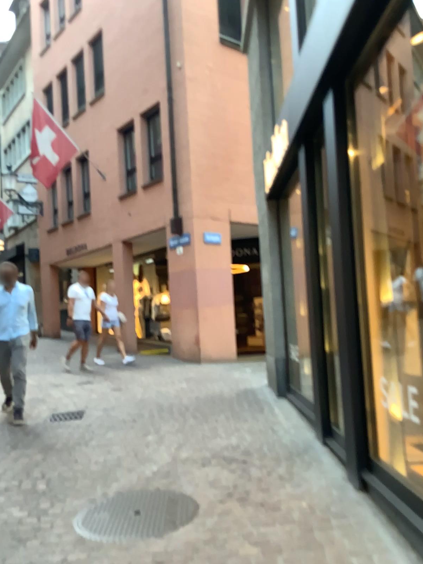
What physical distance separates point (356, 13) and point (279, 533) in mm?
2670

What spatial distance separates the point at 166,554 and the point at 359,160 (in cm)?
246

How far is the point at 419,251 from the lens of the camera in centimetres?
352

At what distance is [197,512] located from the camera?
3106 millimetres

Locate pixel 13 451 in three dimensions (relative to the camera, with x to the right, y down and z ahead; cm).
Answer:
(-162, 139, 455)

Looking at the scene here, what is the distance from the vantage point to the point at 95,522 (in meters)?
3.03

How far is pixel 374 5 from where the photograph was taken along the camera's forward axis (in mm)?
2839

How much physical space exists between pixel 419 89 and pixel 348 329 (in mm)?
1577

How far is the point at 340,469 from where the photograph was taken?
11.8 feet

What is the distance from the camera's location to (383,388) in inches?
113

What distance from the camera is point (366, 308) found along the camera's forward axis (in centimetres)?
317

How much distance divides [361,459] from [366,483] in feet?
0.62

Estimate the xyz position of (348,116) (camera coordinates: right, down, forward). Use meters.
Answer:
(0.84, -1.01, 3.44)

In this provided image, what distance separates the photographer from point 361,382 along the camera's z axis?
130 inches

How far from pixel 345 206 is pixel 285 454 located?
1.85m

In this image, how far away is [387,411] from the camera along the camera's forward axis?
286 cm

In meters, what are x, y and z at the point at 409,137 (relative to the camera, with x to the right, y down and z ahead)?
(1.24, -0.90, 3.52)
